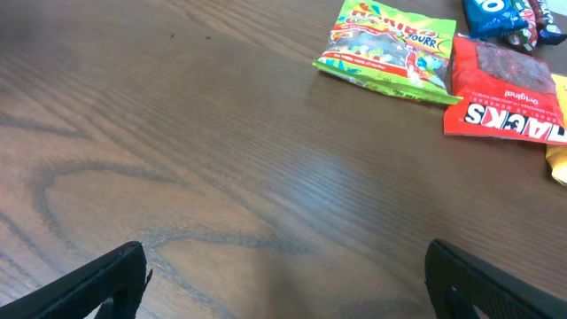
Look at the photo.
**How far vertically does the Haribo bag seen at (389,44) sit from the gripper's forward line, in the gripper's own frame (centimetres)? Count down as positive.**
-5.5

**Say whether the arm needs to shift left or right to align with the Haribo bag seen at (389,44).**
right

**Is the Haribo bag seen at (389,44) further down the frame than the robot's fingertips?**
no

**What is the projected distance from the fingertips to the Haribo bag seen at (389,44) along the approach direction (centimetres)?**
25.6

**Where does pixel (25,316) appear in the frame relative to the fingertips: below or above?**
below

